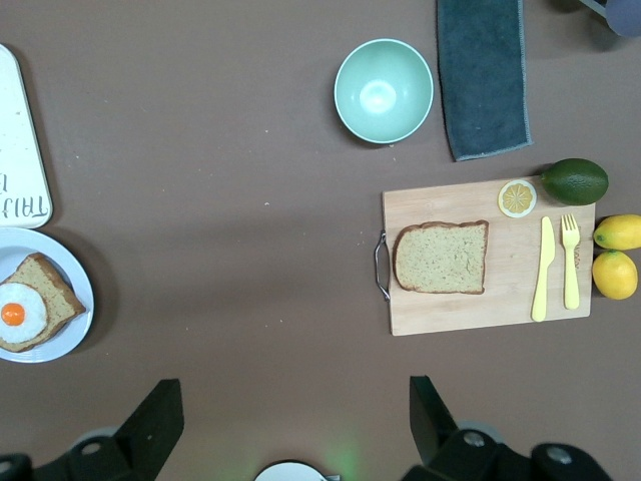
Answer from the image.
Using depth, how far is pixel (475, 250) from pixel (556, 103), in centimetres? About 24.9 centimetres, straight-line.
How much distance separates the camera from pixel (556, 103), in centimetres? 57.6 centimetres from the camera.
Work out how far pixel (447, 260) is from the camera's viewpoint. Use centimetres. About 61.0 centimetres.
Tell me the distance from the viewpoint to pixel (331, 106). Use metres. The depth is 0.574 metres.
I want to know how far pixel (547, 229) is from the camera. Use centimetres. That's 60.2 centimetres.
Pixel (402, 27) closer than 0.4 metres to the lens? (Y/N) N
